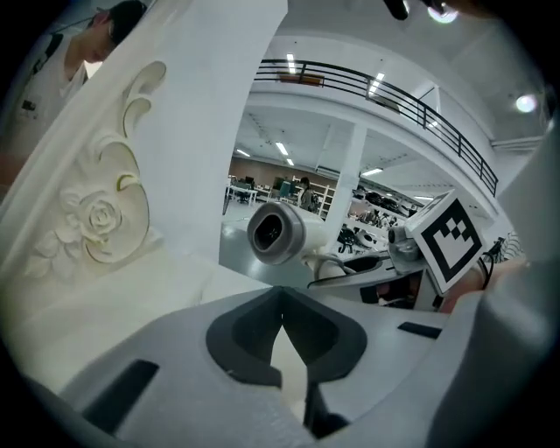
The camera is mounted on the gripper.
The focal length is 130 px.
Q: In this picture, how far from the camera is the white hair dryer at x=282, y=234? Answer in centimeters. Tell me briefly.
A: Roughly 13 cm.
Q: What's the camera depth reading for point x=299, y=174? Answer in centimeters. Tell me briefly.
A: Depth: 509 cm.
Q: Depth difference? point x=357, y=247 vs. point x=158, y=262. Answer in centimeters. Answer in a sentence.
A: Point x=357, y=247 sits 209 cm further back.
Q: Distance of point x=379, y=145 from the lens? Answer in centimeters. Tell me briefly.
A: Roughly 231 cm.
Q: Depth reading at point x=248, y=287? Answer in centimeters. Answer in a sentence.
A: Point x=248, y=287 sits about 32 cm away.
